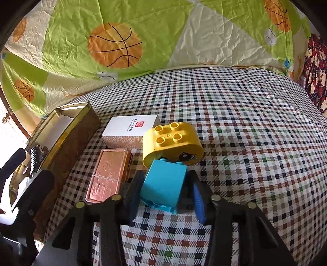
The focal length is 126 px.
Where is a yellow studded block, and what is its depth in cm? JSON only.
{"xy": [174, 142], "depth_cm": 11.2}
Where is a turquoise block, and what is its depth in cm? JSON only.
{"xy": [163, 184], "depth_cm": 9.8}
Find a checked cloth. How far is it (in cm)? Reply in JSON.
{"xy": [245, 122], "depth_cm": 15.8}
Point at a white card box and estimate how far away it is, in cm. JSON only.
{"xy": [130, 130], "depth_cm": 15.3}
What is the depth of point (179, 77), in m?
0.293
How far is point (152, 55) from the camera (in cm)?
28.1
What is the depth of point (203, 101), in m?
0.206
